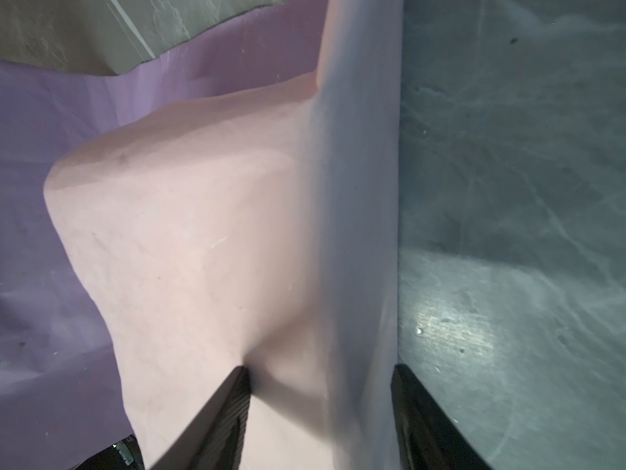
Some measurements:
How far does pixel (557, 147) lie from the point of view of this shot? 9.4 cm
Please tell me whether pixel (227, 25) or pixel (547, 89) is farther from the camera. pixel (227, 25)
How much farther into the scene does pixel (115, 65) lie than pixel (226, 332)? 11.4 cm
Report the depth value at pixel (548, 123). 9.3 cm
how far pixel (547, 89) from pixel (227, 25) 15.5 cm
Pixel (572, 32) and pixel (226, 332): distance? 14.9 cm
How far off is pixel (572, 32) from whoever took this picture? 8.4 cm
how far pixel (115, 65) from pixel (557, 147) 27.9 cm
